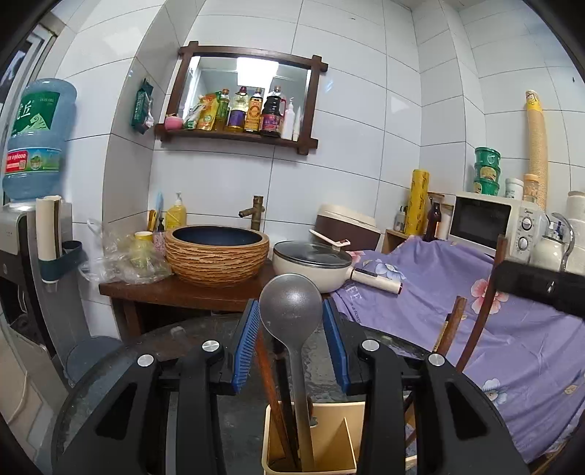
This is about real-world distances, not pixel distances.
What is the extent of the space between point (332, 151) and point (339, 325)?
3.631ft

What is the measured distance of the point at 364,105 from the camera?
3.353ft

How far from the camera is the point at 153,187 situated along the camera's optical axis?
0.903 metres

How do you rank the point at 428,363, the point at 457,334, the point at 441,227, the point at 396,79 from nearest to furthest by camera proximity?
the point at 428,363 → the point at 457,334 → the point at 441,227 → the point at 396,79

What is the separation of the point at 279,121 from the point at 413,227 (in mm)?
839

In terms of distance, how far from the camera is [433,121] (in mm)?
1008

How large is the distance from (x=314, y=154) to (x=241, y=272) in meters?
0.692

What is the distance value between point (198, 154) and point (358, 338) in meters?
1.062

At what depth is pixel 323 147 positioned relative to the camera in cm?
104.2

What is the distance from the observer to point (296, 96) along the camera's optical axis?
3.127ft

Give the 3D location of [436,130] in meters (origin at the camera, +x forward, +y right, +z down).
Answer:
(0.999, 0.858, -0.685)

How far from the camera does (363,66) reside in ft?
3.132

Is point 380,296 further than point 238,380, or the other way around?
point 380,296

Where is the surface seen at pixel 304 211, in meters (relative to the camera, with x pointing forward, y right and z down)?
(1.102, 0.062, -0.172)

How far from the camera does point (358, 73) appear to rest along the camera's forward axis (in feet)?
3.158

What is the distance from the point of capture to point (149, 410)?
0.044m

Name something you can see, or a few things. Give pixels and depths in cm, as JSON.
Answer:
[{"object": "cream utensil holder", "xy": [340, 413], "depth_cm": 15.5}, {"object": "grey spoon", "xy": [291, 303], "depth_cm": 11.9}, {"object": "brown chopstick", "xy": [265, 369], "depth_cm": 14.4}]
